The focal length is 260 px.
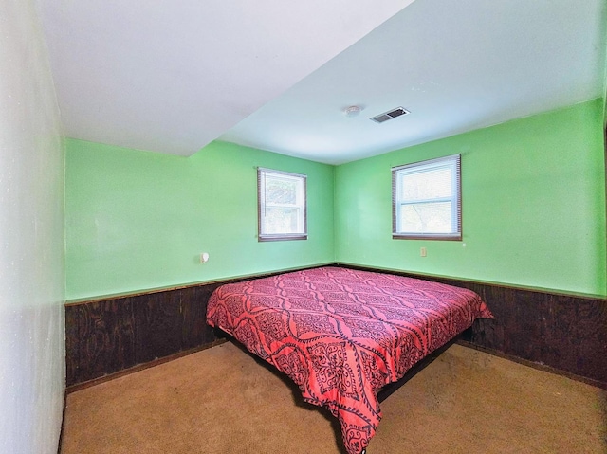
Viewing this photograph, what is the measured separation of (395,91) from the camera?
2.03 metres

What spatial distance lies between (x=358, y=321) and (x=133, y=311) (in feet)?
6.72

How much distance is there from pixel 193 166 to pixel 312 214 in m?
1.87

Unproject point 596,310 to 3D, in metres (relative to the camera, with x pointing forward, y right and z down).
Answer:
(2.09, 2.34, 0.67)

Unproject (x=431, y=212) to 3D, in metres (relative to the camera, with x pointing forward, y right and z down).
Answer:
(3.25, 1.58, -0.18)

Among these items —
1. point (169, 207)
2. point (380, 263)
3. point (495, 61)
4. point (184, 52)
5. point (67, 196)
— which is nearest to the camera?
point (184, 52)

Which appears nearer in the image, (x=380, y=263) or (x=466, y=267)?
(x=466, y=267)

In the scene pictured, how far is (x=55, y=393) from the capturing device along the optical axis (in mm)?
1487

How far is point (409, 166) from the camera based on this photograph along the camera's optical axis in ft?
11.2

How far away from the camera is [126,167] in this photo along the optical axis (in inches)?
99.9

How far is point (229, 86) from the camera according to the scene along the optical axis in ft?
4.92

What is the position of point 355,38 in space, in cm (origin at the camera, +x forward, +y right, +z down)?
(113, 22, -82)

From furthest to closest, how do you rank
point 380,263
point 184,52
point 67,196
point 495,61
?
point 380,263
point 67,196
point 495,61
point 184,52

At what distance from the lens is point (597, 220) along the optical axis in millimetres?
2172

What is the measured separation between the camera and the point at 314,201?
4129 millimetres

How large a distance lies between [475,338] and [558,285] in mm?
878

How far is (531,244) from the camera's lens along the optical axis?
8.27ft

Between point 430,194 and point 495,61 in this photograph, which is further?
point 430,194

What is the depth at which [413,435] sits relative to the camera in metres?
1.62

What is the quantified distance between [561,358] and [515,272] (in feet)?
2.54

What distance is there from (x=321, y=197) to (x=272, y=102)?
7.14 ft

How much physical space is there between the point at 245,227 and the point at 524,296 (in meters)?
3.01

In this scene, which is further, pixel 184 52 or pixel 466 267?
pixel 466 267
